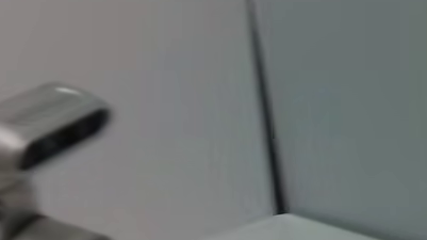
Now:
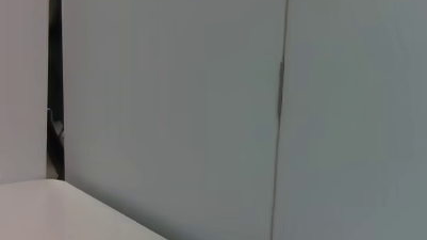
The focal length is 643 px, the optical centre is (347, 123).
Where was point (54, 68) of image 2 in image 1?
[267, 124]
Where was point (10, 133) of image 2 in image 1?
[244, 182]
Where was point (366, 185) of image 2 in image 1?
out of view
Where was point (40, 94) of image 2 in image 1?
[261, 146]
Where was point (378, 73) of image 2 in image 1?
out of view
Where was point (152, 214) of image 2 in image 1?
[371, 225]
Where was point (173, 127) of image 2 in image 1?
[375, 149]
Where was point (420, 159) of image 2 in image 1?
out of view
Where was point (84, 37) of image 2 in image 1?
[287, 94]
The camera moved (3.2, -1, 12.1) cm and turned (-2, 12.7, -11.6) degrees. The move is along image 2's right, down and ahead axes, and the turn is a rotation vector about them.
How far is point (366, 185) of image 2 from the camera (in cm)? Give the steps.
In image 1: out of view, so can't triangulate
Depth by eye ≈ 48.4 cm
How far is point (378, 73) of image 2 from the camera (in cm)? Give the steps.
In image 1: out of view, so can't triangulate
Depth by eye ≈ 46.3 cm
